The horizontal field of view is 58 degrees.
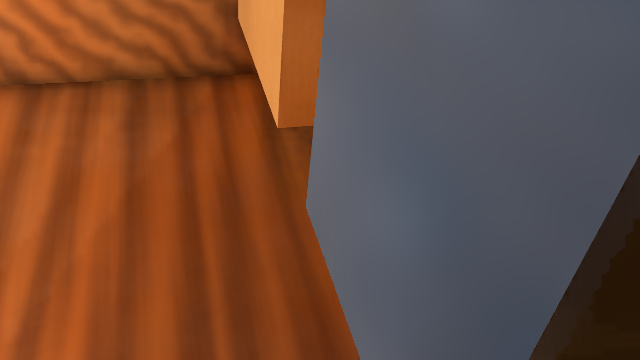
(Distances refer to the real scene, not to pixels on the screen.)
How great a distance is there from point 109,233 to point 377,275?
0.303 meters

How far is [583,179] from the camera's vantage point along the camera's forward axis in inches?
5.22

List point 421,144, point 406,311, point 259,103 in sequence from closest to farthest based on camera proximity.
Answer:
point 421,144, point 406,311, point 259,103

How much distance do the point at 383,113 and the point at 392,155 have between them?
1.9cm

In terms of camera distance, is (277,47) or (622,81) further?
(277,47)

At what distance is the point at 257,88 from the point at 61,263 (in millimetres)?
328

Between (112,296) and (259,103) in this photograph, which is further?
(259,103)

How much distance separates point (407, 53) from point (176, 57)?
20.71 inches

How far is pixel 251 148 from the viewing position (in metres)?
0.609

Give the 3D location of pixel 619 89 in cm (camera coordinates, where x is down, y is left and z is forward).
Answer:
(-1.9, -6.2, 12.0)

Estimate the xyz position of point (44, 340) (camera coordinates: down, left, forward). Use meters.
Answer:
(0.114, 0.195, 0.409)

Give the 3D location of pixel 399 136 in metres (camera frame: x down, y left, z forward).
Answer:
(-0.018, -0.032, 0.234)

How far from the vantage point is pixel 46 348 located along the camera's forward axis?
404 mm

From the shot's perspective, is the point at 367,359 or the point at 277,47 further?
the point at 277,47

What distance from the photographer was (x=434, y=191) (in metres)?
0.208

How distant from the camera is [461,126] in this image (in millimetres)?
185

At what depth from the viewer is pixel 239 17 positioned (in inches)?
25.01

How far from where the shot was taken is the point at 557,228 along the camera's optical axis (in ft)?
0.470

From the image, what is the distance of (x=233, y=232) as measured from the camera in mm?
510

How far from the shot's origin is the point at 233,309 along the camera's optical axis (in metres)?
0.445

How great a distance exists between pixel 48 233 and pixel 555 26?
1.512 ft

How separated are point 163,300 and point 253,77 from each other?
0.360m

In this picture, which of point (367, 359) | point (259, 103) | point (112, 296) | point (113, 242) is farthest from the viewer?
point (259, 103)
